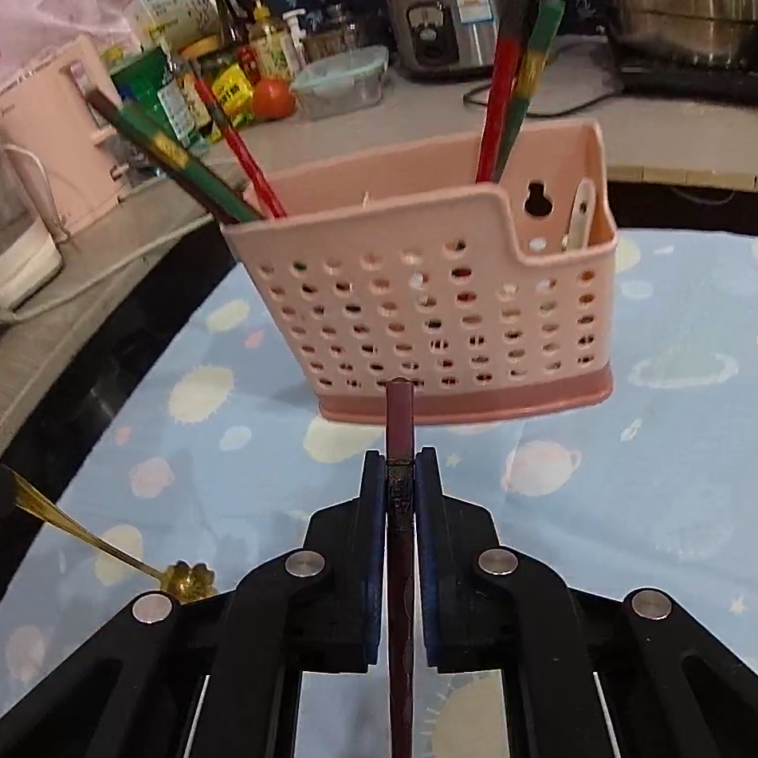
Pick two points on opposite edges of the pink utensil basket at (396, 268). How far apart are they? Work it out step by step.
True span ≈ 16.0 cm
Edges: (406, 143), (448, 422)
Span in pixels = √((448 − 406)² + (422 − 143)²) = 282 px
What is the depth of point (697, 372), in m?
0.27
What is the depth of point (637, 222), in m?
0.46
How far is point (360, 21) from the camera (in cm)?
81.9
